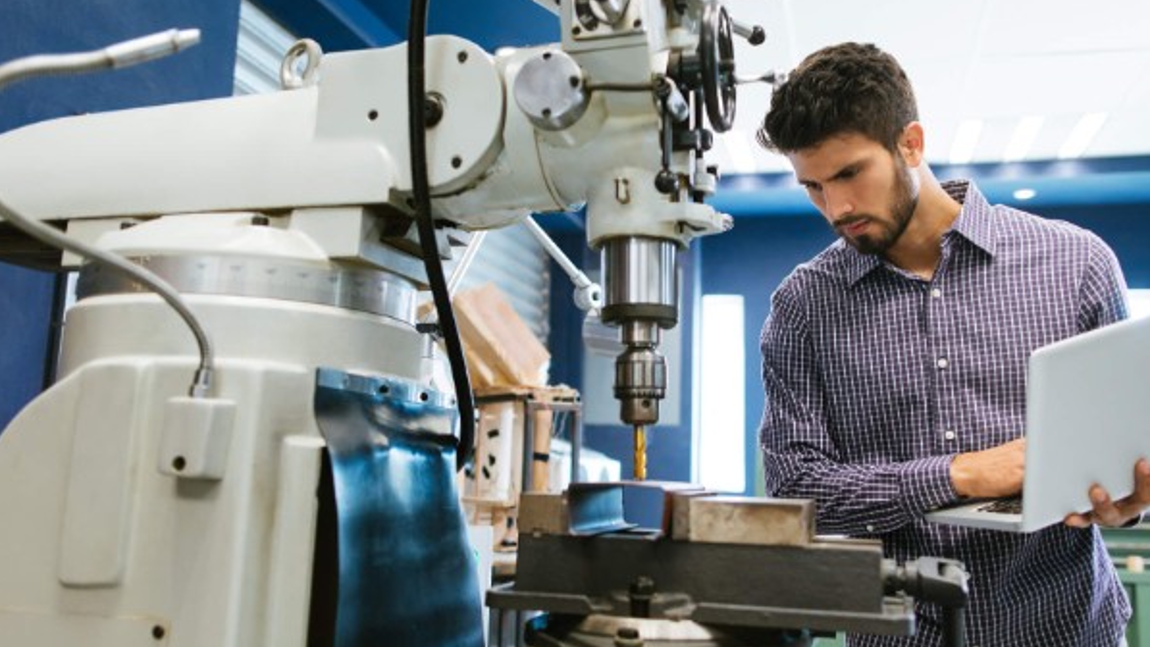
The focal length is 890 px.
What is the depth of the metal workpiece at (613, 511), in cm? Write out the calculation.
Endpoints: (519, 499), (703, 493)
True span ≈ 15.6 cm
Span in pixels = √((703 - 519)² + (499 - 493)²) = 184 px
Distance from the camera = focal length × true span / span in pixels = 890 × 15.6 / 184 = 75.5 cm
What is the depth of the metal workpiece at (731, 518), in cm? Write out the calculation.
Endpoints: (665, 514), (814, 525)
True span ≈ 11.8 cm
Span in pixels = √((814 - 665)² + (525 - 514)²) = 149 px
Distance from the camera = focal length × true span / span in pixels = 890 × 11.8 / 149 = 70.5 cm
